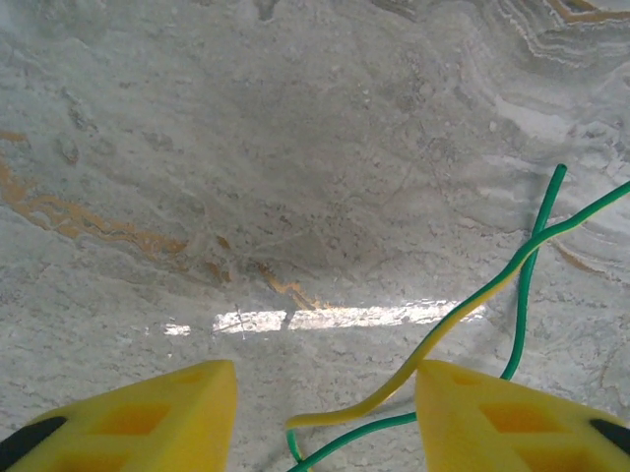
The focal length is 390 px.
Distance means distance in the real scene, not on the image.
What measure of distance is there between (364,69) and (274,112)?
28mm

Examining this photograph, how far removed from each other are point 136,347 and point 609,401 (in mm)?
182

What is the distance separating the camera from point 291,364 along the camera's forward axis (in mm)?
129

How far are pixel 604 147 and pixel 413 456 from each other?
0.426 feet

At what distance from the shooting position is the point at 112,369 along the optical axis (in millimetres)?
120

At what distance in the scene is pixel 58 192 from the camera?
0.104 meters

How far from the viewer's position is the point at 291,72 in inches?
4.10

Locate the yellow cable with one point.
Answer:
[443, 330]

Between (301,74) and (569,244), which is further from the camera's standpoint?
(569,244)

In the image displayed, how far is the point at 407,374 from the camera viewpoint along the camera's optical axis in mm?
136

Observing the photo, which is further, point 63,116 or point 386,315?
point 386,315

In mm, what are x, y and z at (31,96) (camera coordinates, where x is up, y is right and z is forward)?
(35, -73, 97)

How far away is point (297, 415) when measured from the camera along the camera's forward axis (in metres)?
0.135

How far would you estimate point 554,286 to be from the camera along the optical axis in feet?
0.446

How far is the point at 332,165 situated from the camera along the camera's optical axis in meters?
0.113

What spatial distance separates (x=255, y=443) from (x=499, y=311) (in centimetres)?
9.8

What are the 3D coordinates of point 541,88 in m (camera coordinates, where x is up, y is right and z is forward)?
(0.045, 0.067, 0.115)
